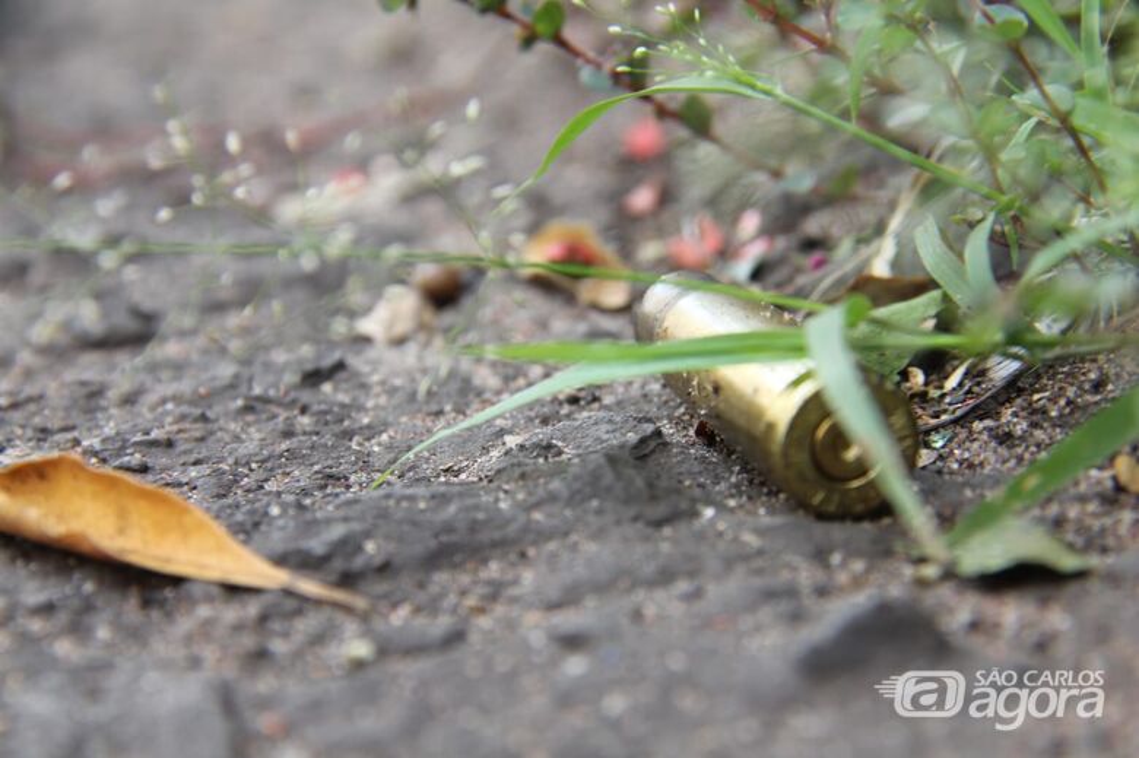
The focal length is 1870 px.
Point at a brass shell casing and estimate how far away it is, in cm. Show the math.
Pixel: (773, 402)
Endpoints: (647, 291), (881, 498)
Apparent size = √((881 − 647)² + (498 − 291)²) = 312 px
Physical size ≈ 2.0 cm
Depth = focal length × physical size / apparent size = 1870 × 2.0 / 312 = 12.0 cm
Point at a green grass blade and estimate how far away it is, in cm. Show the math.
Pixel: (577, 381)
Endpoints: (373, 484), (761, 355)
Apparent size = √((761 − 373)² + (484 − 355)²) = 409 px
Physical size ≈ 2.5 cm
Depth = focal length × physical size / apparent size = 1870 × 2.5 / 409 = 11.4 cm
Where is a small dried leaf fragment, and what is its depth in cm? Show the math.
Pixel: (583, 254)
Endpoints: (536, 232), (630, 303)
Apparent size = √((630 − 536)² + (303 − 232)²) = 118 px
Physical size ≈ 1.2 cm
Depth = focal length × physical size / apparent size = 1870 × 1.2 / 118 = 19.0 cm
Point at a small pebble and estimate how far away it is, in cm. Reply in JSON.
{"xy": [396, 316], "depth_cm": 18.1}
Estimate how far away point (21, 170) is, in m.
0.239
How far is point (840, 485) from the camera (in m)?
0.121
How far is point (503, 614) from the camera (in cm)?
11.5
